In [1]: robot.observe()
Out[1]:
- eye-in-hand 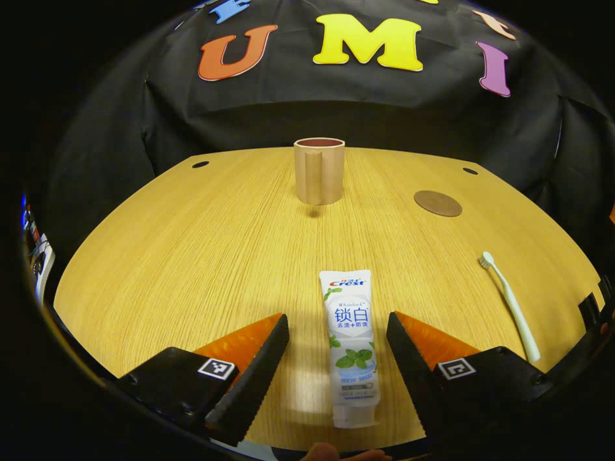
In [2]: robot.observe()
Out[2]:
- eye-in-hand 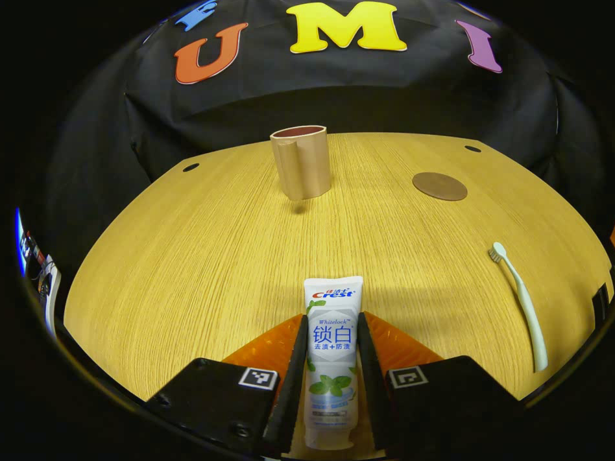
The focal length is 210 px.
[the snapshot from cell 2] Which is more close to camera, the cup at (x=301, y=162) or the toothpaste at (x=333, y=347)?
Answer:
The toothpaste
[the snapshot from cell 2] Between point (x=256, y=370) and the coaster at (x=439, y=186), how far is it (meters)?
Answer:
About 0.336 m
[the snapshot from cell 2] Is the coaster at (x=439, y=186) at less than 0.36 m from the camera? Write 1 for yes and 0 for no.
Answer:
1
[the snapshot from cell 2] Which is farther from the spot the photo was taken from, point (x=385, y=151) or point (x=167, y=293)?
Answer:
Point (x=385, y=151)
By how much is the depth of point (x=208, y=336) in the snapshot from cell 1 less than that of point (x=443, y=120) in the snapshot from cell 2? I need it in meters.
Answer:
0.328 m
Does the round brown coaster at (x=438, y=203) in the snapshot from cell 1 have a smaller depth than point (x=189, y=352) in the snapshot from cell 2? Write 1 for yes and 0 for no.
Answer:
0
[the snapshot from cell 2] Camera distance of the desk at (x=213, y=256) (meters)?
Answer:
About 0.222 m
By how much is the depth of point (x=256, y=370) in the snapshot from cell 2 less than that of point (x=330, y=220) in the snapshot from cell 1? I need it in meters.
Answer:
0.215 m
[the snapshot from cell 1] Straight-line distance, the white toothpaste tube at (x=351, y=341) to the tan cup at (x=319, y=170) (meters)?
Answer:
About 0.221 m
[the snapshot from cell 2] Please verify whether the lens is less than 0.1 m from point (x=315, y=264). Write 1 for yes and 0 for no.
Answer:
0
